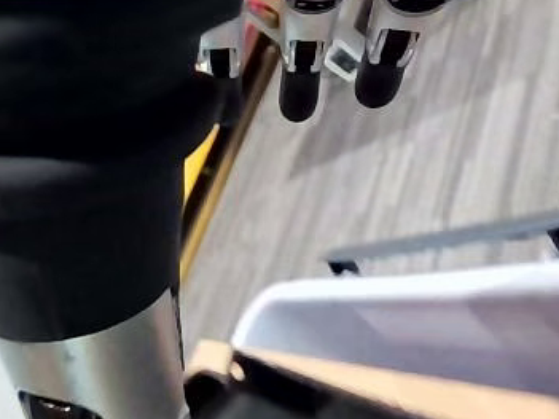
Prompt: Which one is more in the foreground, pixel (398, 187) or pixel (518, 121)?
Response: Pixel (518, 121).

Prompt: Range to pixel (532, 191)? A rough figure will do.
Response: 35 inches.

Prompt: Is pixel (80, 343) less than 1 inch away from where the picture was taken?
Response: Nope.

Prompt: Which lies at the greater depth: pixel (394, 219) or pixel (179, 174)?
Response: Pixel (394, 219).

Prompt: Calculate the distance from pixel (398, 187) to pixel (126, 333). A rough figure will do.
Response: 46 inches.

